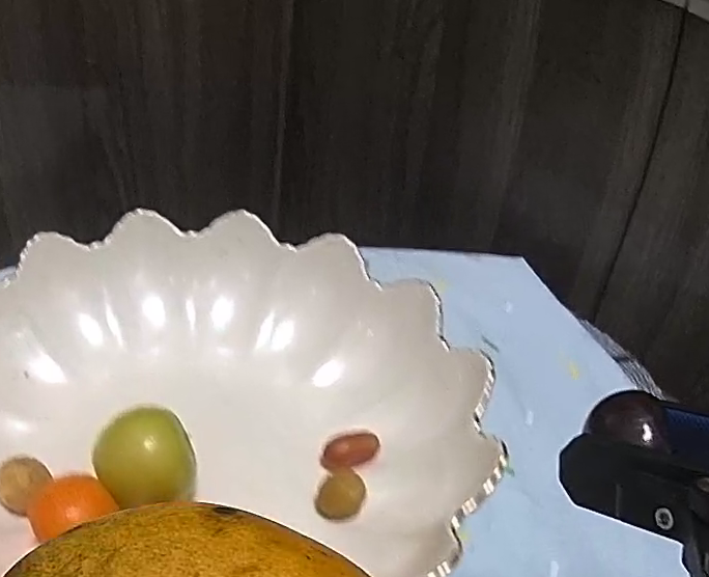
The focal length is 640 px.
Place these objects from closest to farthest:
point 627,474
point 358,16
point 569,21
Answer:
point 627,474 → point 569,21 → point 358,16

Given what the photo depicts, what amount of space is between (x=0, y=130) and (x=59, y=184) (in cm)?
8.1

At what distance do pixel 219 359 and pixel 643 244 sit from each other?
0.359 m

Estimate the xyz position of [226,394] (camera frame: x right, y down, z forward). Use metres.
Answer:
(-0.071, 0.059, 0.346)

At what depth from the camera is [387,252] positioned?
1.714 ft

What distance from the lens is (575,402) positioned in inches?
15.82

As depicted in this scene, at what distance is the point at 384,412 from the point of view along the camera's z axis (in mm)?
337

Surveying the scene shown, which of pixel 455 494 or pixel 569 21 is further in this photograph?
pixel 569 21

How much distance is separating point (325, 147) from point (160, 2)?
0.787 ft

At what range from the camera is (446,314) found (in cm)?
46.0

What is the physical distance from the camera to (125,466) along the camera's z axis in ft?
0.796

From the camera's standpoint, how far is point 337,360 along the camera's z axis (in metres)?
0.366

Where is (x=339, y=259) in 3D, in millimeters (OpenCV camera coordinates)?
(-8, -17, 378)

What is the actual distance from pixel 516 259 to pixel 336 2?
11.95 inches

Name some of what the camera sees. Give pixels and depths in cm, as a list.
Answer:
- plum (624, 424): 15.3 cm
- white scalloped pearl-glazed bowl (198, 332): 37.1 cm

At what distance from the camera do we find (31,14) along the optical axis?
1.376 feet

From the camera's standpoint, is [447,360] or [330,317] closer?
[447,360]

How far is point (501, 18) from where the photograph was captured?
507mm
